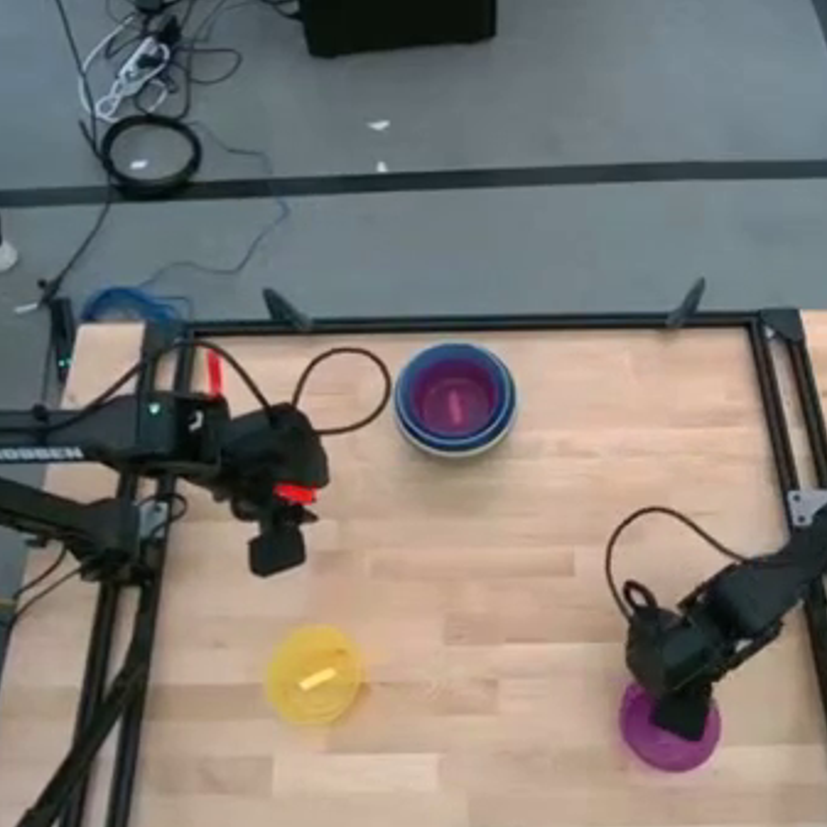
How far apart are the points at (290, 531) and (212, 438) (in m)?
0.14
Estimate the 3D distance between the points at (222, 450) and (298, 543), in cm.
14.2
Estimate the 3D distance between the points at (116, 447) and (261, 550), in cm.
19.5
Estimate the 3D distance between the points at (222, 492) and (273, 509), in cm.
7.2
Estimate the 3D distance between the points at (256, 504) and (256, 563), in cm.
6.1
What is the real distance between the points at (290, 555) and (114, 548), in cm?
23.9
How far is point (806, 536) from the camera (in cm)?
71.7
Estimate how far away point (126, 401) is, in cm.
70.3
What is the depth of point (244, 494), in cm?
79.8
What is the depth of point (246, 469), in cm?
74.4
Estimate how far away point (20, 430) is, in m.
0.68
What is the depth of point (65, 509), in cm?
86.3
